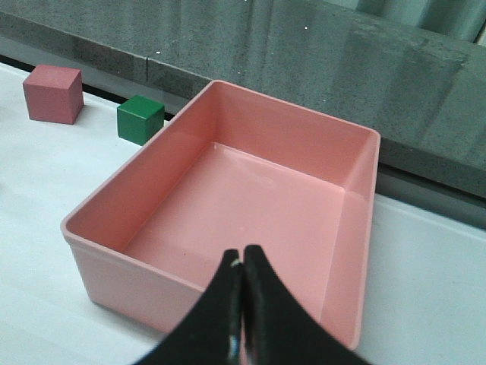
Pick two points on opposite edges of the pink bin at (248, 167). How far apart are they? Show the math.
Real size ~ 25.8 cm
Edges: (90, 196), (370, 224)
Size in the image = sqrt((370 - 90)**2 + (224 - 196)**2) = 281 px
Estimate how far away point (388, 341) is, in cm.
38.1
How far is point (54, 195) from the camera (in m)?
0.448
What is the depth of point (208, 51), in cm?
61.2
